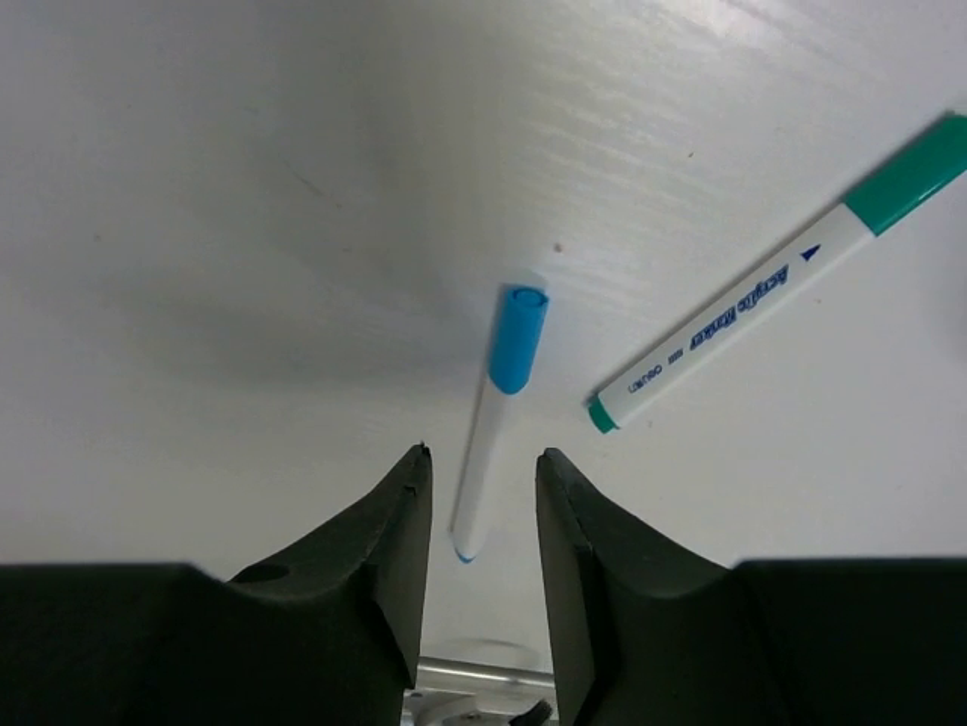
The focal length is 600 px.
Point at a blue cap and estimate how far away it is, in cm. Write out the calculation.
Position in the image: (525, 303)
Opposite edges: (496, 335), (537, 345)
Size in pixels = √((537 - 496)² + (345 - 335)²) = 42 px
Actual size ≈ 1.2 cm
Distance from the camera = focal length · actual size / size in pixels = 600 · 1.2 / 42 = 17.1 cm
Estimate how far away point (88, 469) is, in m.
0.202
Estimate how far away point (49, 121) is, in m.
0.130
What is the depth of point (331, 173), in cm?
14.0
